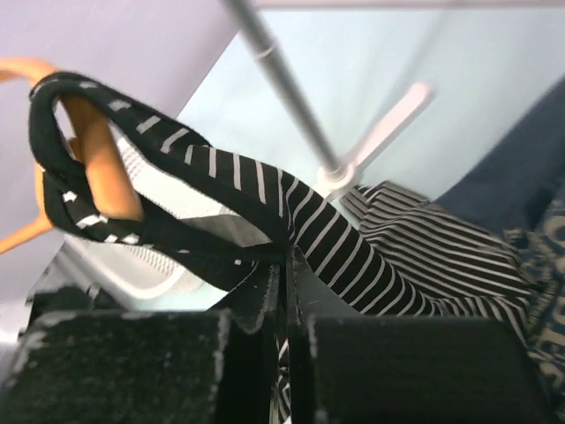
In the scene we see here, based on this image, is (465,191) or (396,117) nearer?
(465,191)

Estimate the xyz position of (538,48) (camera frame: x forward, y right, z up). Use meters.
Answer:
(0.481, 0.355, 0.234)

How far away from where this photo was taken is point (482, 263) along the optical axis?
0.328 metres

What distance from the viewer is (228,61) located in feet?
2.670

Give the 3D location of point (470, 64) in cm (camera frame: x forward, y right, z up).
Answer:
(51.7, 28.0, 22.8)

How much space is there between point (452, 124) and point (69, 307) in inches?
23.50

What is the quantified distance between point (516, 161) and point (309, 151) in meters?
0.313

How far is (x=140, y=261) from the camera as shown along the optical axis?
0.626 m

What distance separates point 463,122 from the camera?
1.576 ft

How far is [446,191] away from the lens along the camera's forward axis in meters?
0.447

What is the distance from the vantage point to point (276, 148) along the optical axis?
24.24 inches

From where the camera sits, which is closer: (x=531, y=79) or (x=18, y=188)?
(x=531, y=79)

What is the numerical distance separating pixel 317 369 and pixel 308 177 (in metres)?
0.528

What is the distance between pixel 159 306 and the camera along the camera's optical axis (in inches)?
22.58

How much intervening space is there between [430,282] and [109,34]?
74.6 cm

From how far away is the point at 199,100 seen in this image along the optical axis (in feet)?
2.607

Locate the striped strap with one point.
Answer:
[327, 234]

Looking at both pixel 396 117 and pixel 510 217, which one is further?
pixel 396 117
